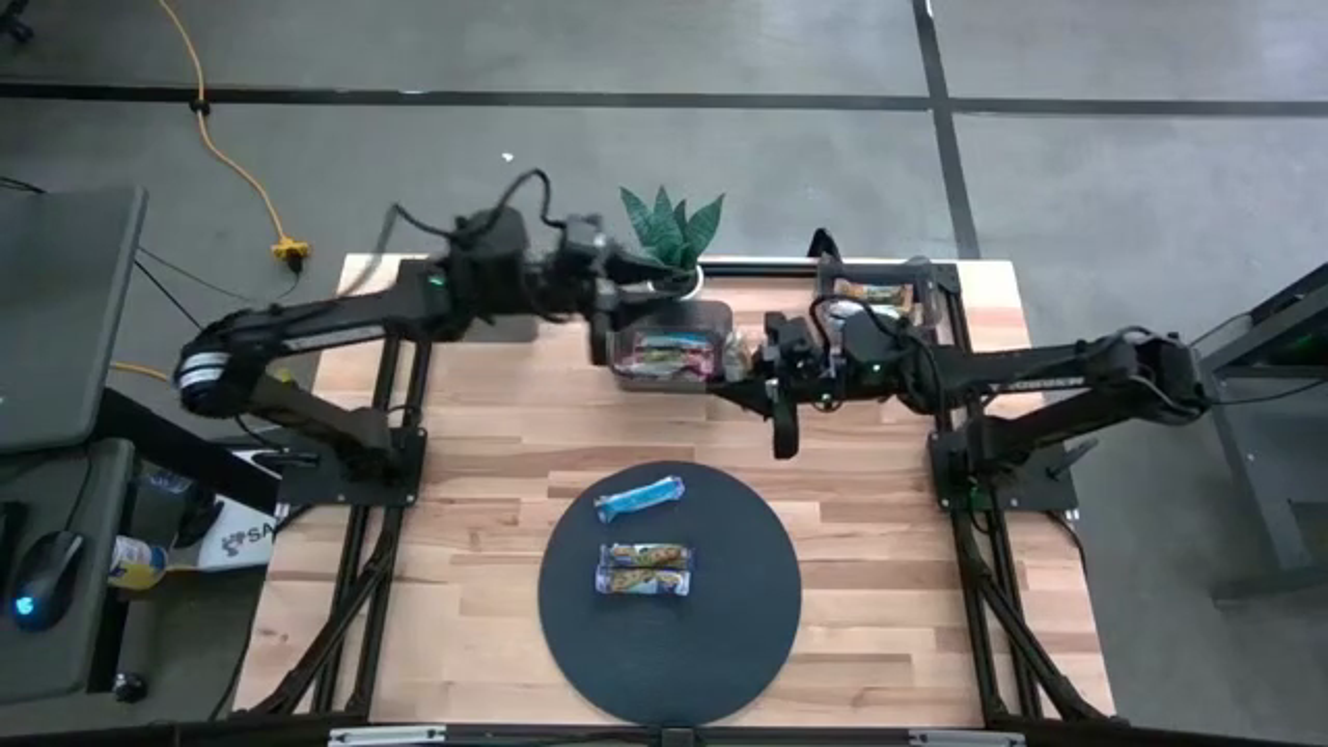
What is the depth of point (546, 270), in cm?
69.6
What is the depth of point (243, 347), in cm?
63.7
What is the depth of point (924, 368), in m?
0.736
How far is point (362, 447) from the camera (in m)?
0.888
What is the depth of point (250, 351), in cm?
63.9
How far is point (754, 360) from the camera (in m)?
0.779
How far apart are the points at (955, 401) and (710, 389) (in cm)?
27.2
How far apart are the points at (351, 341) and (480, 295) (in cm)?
13.8
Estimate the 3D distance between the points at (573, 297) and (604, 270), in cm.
6.3
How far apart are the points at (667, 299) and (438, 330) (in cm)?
24.0
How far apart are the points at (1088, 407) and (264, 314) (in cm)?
90.9
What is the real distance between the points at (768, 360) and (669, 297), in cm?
15.0
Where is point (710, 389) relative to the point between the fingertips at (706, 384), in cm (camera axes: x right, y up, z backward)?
0.4, -0.5, 0.9
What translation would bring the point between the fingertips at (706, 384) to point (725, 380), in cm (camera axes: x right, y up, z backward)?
2.2, 0.5, -0.1
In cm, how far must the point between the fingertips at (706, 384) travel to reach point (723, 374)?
2.3
